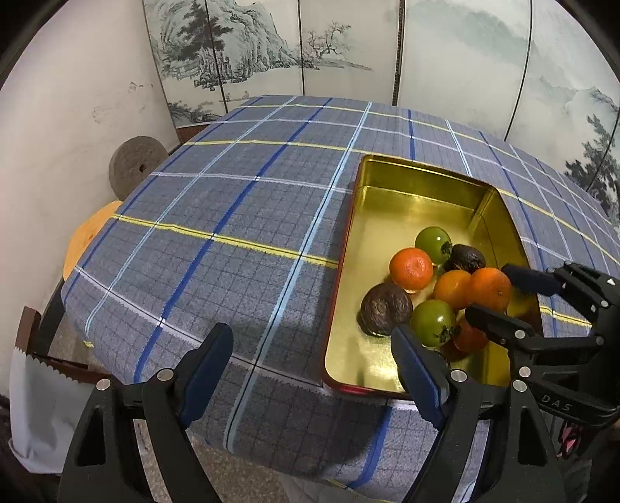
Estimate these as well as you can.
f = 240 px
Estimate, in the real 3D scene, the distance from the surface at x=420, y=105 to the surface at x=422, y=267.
The Euclidean distance from the surface at x=420, y=105 to the surface at x=422, y=267 measures 867 millimetres.
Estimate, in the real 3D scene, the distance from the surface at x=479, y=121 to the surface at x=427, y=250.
The Euclidean distance from the surface at x=479, y=121 to the surface at x=427, y=250 measures 899 millimetres.
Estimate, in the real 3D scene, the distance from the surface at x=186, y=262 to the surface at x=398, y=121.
The Euclidean distance from the surface at x=186, y=262 to the surface at x=398, y=121 measures 485 millimetres.
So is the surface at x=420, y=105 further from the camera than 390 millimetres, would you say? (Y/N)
Y
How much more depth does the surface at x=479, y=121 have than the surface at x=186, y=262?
The surface at x=479, y=121 is farther from the camera than the surface at x=186, y=262 by 407 millimetres.
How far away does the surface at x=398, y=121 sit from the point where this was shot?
The distance from the camera to the surface at x=398, y=121 is 425 millimetres.
